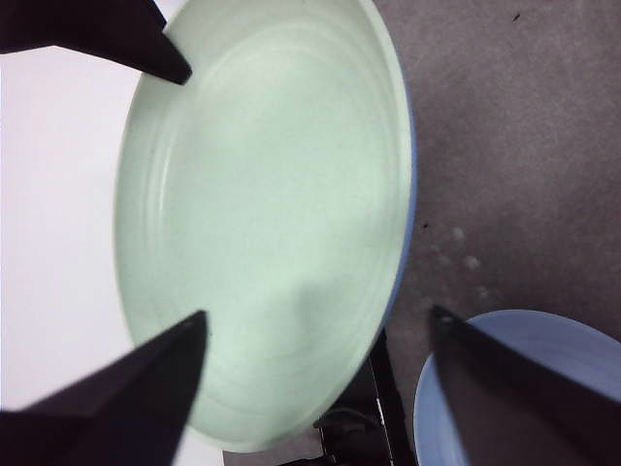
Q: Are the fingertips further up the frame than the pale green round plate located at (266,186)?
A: no
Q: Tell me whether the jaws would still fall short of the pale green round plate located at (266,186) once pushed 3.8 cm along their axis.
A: yes
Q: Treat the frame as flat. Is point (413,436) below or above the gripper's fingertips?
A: below
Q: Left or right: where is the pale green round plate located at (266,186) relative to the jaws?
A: left
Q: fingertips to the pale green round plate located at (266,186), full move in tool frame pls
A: left: 2.2 cm; up: 2.4 cm; forward: 7.0 cm
